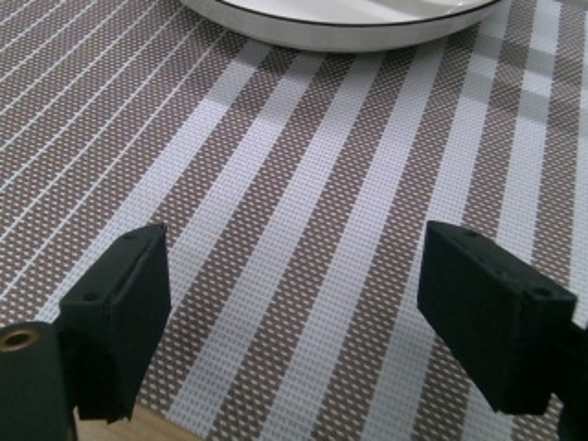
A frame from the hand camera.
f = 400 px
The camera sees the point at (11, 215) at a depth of 12 centimeters.
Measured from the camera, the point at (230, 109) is 15 centimeters away.
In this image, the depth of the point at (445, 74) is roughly 17 centimeters.
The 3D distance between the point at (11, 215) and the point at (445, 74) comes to 17 centimeters.
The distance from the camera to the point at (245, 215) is 13 centimeters.
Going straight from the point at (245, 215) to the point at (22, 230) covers 7 centimeters.
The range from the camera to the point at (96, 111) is 14 centimeters.
